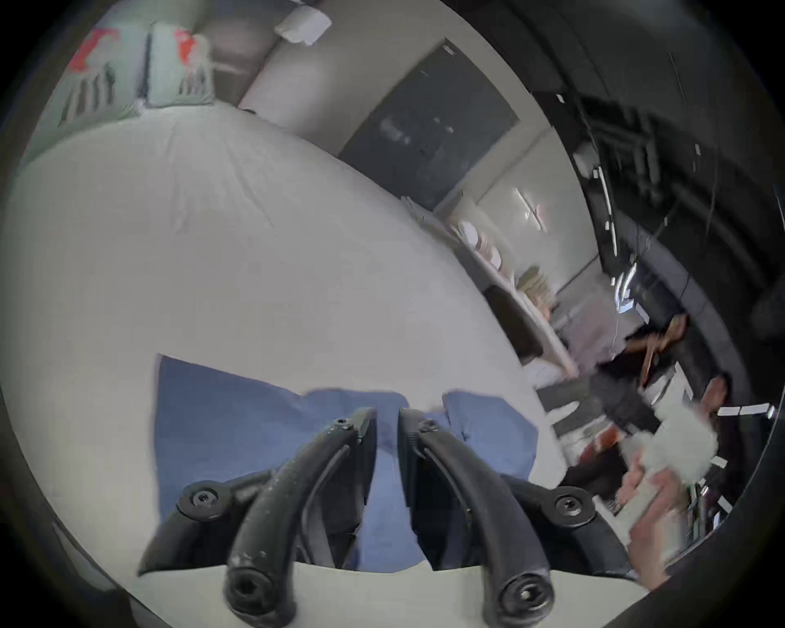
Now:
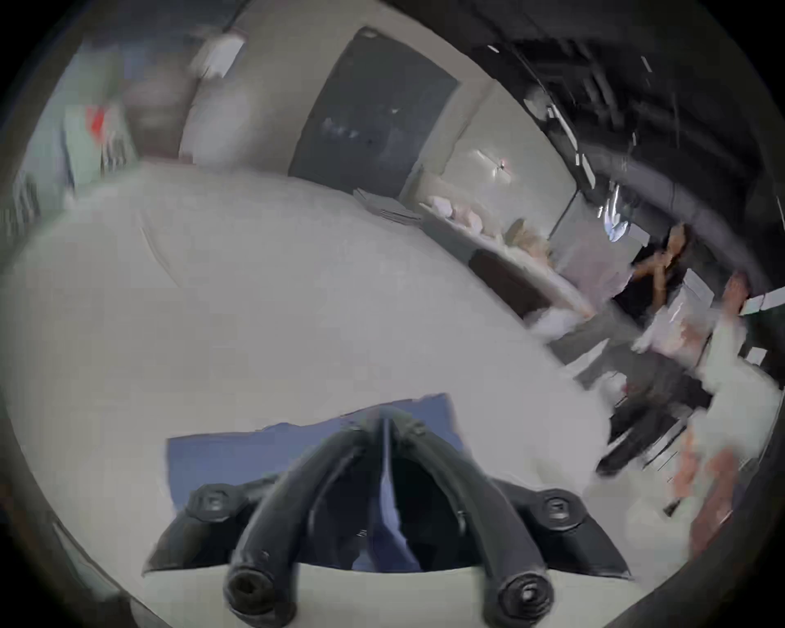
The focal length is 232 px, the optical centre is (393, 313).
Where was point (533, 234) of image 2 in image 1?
[544, 285]
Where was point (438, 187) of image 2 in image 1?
[472, 213]
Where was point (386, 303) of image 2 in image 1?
[433, 309]
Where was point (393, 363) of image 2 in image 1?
[440, 358]
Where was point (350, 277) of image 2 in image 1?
[407, 278]
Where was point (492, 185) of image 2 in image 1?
[521, 227]
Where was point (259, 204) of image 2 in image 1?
[328, 182]
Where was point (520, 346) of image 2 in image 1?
[520, 377]
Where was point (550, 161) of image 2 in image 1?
[580, 221]
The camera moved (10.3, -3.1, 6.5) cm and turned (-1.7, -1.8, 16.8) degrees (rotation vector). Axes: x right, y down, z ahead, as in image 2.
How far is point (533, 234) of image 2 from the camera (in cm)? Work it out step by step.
Same point in image 1: (544, 285)
Lens distortion: too large to triangulate
Depth by eye ≈ 409.9 cm
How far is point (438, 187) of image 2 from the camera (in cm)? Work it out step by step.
Same point in image 1: (472, 213)
Lens distortion: too large to triangulate
Depth by eye ≈ 270.8 cm
